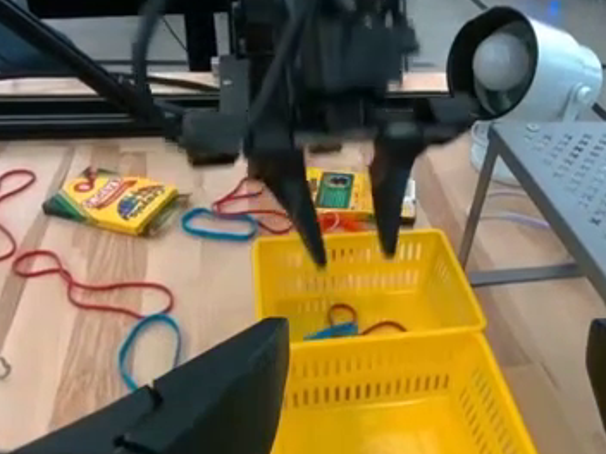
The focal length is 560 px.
At what distance from the camera does pixel (482,377) appear? Answer: Relative to the camera, pixel (482,377) sits at a depth of 0.348 metres.
At what distance from the camera does pixel (11,446) appear? Answer: Relative to the camera, pixel (11,446) sits at a depth of 0.369 metres.
At what distance from the camera does pixel (160,427) appear? Answer: Relative to the camera, pixel (160,427) sits at a depth of 0.066 metres.
At what distance from the camera does pixel (365,9) appear? Answer: Relative to the camera, pixel (365,9) sits at a depth of 0.292 metres.
At what distance from the camera does pixel (596,367) appear? Answer: Relative to the camera, pixel (596,367) sits at a depth of 0.095 metres.
